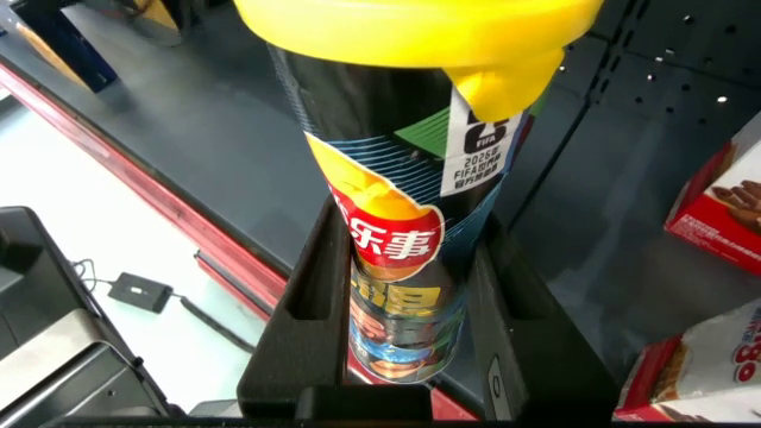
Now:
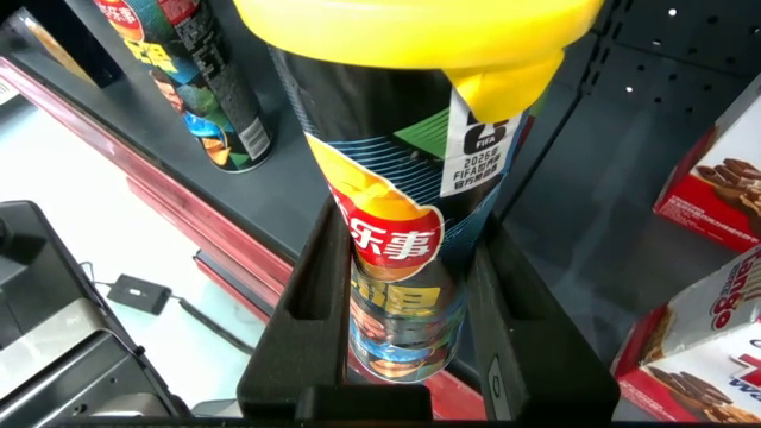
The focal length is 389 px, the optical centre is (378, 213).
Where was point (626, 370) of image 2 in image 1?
[636, 404]
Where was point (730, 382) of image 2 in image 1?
out of view
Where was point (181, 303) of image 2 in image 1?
[182, 301]
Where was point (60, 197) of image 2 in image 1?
[60, 194]
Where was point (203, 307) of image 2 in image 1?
[205, 305]
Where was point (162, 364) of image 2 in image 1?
[162, 366]
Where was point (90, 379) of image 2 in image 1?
[88, 392]
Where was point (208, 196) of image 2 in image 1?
[205, 208]
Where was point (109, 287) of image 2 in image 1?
[111, 285]
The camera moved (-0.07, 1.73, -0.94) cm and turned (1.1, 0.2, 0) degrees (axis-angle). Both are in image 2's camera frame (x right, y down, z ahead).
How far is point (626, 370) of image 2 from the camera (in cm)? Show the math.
Match in image 1: (636, 404)
Lens distortion: small
With the camera's turn undone = (636, 404) rotated by (-1.1, -0.2, 0) degrees = (637, 413)
Disparity in y = 413 - 370 = 43 px
Pixels from centre = 413 - 213 = 200 px
Depth = (focal length · move down - pixels from centre · move ahead) / disparity = (389 · 1.73 - 200 · (-0.94)) / 43 = (672.97 - (-188)) / 43 = 860.97 / 43 = 20.0 cm
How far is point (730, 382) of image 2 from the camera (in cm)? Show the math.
Match in image 1: out of view, so can't triangulate
Estimated depth ≈ 14.9 cm
